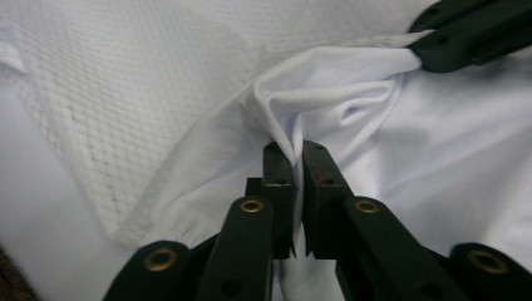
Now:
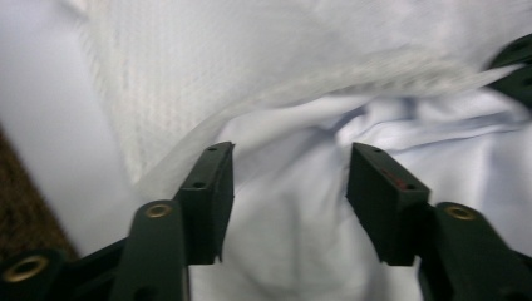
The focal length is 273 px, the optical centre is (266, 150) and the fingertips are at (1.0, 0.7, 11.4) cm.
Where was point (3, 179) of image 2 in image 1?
out of view
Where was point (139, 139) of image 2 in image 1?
[107, 186]
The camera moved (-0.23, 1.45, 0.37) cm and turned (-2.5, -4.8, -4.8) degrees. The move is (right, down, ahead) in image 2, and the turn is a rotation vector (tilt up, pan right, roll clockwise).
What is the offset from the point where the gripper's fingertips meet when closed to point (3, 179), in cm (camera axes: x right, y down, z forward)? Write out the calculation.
In image 1: out of view, so can't triangulate
Depth by eye ≈ 16.5 cm
Right of the camera = (x - centre x) × depth / focal length = (3 - 266) × 16.5 / 273 = -15.9 cm
Down from the camera = (y - centre y) × depth / focal length = (179 - 150) × 16.5 / 273 = 1.8 cm
Offset = (right, down, depth) - fingertips = (-15.9, 1.8, 16.5) - (1.0, 0.7, 11.4) = (-16.9, 1.1, 5.1) cm
Between the fingers? no
